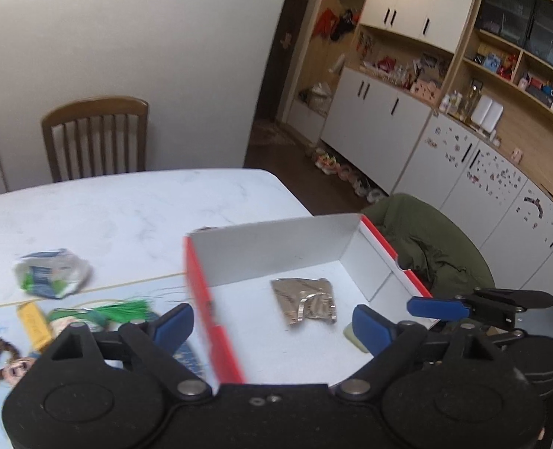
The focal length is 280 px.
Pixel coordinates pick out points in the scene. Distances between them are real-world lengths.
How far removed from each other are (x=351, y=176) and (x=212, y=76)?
164.2 cm

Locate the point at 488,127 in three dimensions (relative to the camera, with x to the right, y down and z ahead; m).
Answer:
(1.520, -0.737, 1.481)

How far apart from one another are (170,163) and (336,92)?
5.854 ft

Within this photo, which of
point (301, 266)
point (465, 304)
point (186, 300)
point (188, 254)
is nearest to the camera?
point (465, 304)

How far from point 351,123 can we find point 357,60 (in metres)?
0.67

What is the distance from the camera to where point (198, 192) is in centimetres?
55.0

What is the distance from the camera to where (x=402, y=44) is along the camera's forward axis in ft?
6.34

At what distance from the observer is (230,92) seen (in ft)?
3.92

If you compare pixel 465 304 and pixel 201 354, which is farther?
pixel 201 354

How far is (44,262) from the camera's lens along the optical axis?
0.27 metres

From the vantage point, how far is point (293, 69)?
2.76m

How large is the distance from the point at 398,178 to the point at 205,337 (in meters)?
2.03

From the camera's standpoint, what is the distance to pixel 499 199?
1300 millimetres

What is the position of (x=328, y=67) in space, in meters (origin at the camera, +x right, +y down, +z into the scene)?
(0.530, -1.636, 2.511)

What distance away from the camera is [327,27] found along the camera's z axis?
2.41 m

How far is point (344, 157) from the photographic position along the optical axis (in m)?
2.45

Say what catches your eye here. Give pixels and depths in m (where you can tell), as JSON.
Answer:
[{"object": "open red-and-white cardboard box", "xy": [199, 286], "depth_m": 0.273}, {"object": "yellow strip", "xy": [33, 324]}, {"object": "white table", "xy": [132, 212], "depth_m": 0.460}, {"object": "crumpled silvery foil wrapper", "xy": [305, 301], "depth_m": 0.352}, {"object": "green tassel", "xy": [132, 309], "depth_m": 0.318}, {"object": "pale green scrap", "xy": [350, 334]}]

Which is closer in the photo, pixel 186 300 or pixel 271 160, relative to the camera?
pixel 186 300
